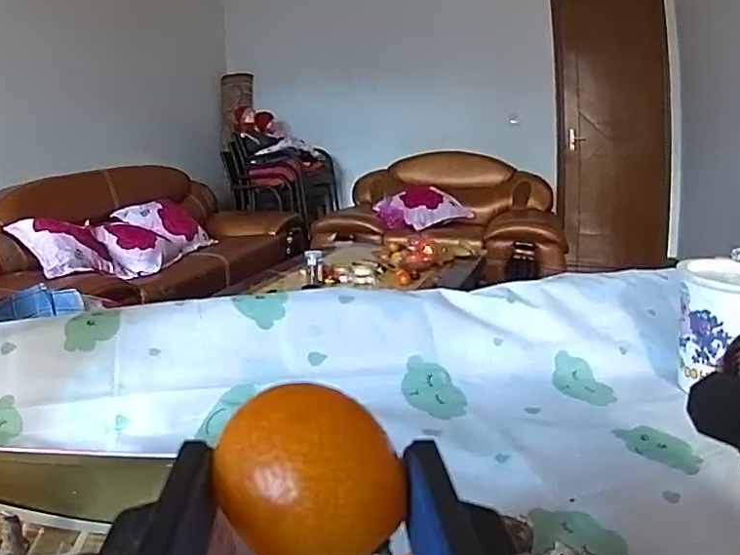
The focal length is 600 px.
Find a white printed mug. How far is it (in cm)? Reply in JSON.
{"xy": [727, 297], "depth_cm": 34.8}
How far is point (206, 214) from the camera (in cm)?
376.4
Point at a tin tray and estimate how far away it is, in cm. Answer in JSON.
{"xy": [83, 486], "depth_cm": 27.4}
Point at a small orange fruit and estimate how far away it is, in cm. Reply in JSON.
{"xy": [305, 468], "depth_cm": 10.2}
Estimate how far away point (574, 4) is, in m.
3.63
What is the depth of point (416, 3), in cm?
401.2
